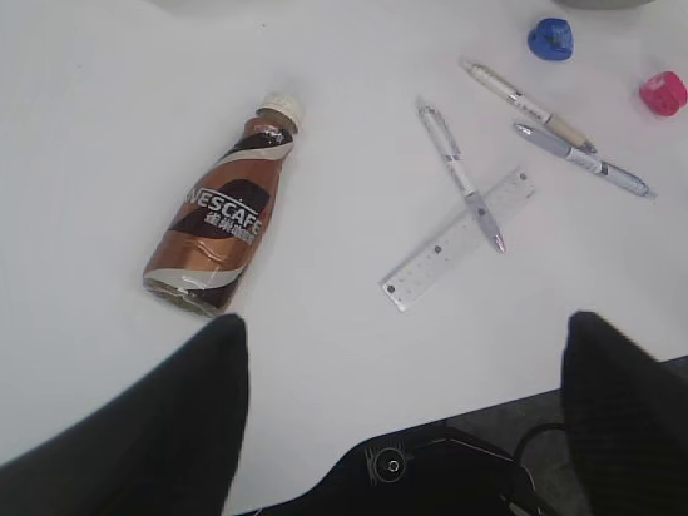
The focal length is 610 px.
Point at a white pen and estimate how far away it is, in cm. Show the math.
Position in the image: (479, 72)
Opposite edges: (460, 60), (596, 151)
Span in pixels = √((596 - 460)² + (151 - 60)²) = 164 px
Physical span ≈ 15.0 cm
Distance from the camera = focal length · physical span / span in pixels = 610 · 15.0 / 164 = 55.8 cm
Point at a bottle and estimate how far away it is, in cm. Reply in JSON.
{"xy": [198, 264], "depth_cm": 38.4}
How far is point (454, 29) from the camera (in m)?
0.563
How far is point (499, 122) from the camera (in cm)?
54.8
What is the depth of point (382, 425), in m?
0.446
